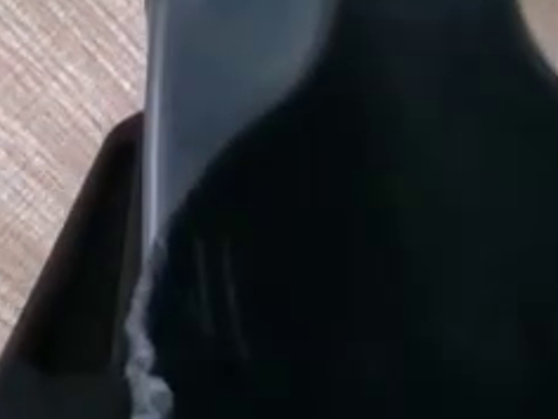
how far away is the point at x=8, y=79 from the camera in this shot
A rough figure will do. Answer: 195 mm.
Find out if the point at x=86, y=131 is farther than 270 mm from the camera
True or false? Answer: False.
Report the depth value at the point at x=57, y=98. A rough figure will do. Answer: 199 mm.
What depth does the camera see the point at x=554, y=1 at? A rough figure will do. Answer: 248 mm.
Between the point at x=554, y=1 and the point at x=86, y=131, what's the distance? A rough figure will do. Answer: 153 mm.
